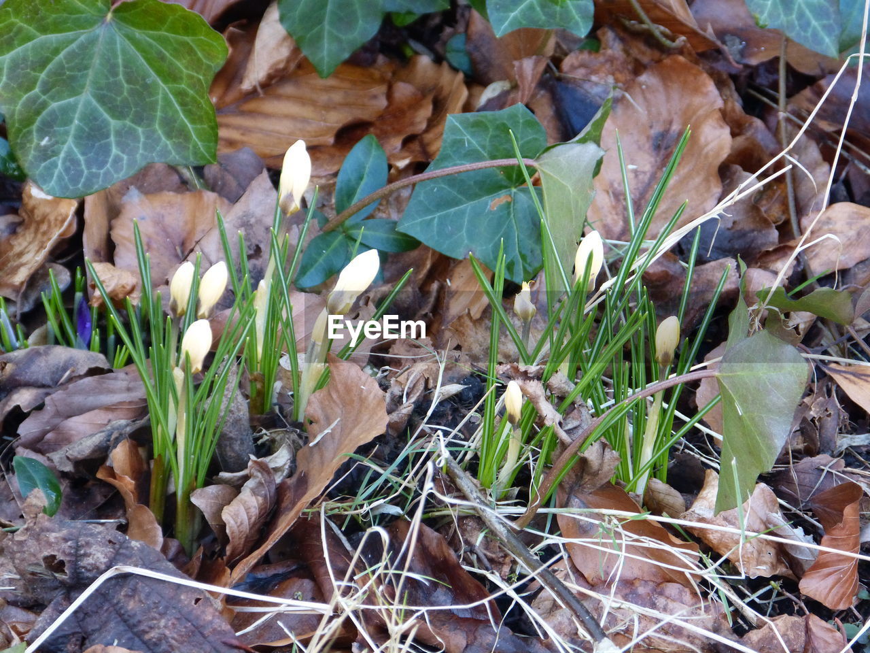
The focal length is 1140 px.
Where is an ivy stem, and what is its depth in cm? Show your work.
Location: (419, 179)
Edge pixels: (321, 230), (531, 158)
Apparent span = √((531 - 321)² + (230 - 158)²) = 222 px
Actual span ≈ 8.3 cm
Distance from the camera = focal length × actual span / apparent span = 1140 × 8.3 / 222 = 42.6 cm
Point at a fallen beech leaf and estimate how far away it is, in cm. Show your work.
Location: (325, 447)
Edge pixels: (236, 581), (368, 375)
Apparent span = √((368 - 236)² + (581 - 375)²) = 245 px
Actual span ≈ 7.9 cm
Distance from the camera = focal length × actual span / apparent span = 1140 × 7.9 / 245 = 36.8 cm
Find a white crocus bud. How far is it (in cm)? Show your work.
Location: (260, 313)
Edge pixels: (258, 359), (262, 279)
Apparent span = √((262 - 258)² + (359 - 279)²) = 80 px
Actual span ≈ 2.7 cm
Distance from the camera = focal length × actual span / apparent span = 1140 × 2.7 / 80 = 38.5 cm
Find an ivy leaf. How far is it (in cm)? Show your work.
Location: (571, 185)
Edge pixels: (562, 266), (607, 99)
Apparent span = √((607 - 562)² + (266 - 99)²) = 173 px
Actual span ≈ 6.0 cm
Distance from the camera = focal length × actual span / apparent span = 1140 × 6.0 / 173 = 39.5 cm
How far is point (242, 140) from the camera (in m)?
0.511
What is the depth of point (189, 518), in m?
0.367
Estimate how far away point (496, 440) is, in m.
0.371
